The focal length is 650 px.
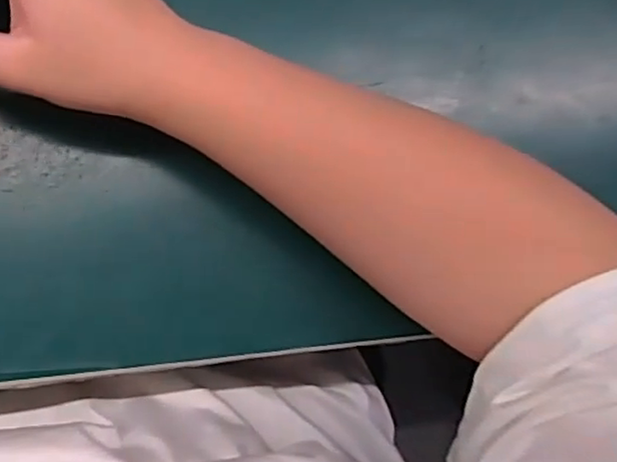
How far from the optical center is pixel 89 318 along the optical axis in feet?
1.00

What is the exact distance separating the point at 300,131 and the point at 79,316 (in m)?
0.14

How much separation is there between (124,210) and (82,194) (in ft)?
0.07

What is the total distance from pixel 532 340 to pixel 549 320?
1.1 centimetres

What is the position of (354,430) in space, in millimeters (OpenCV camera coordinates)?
(26, 134, 472)

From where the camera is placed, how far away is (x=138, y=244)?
308mm

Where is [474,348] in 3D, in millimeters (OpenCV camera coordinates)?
(66, 49, 304)

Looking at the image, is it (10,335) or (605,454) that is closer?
(605,454)

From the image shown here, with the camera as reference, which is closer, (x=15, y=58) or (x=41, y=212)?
(x=15, y=58)

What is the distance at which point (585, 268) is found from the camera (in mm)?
279

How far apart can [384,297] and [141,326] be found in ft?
0.37

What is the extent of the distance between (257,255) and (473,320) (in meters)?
0.10

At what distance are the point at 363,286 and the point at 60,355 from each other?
0.484 feet

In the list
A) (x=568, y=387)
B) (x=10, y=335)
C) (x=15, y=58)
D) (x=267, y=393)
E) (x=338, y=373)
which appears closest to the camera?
(x=15, y=58)

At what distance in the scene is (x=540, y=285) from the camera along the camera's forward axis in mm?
281

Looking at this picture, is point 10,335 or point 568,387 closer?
point 568,387

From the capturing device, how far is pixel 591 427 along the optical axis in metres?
0.25

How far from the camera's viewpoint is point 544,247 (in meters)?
0.28

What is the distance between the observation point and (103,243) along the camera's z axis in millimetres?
306

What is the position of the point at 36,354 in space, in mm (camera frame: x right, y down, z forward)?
(-131, 60, 297)

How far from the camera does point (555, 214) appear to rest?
11.38 inches

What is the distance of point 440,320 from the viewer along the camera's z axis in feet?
1.02

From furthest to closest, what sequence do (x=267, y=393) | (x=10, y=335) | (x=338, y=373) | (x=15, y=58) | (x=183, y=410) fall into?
(x=338, y=373)
(x=267, y=393)
(x=183, y=410)
(x=10, y=335)
(x=15, y=58)
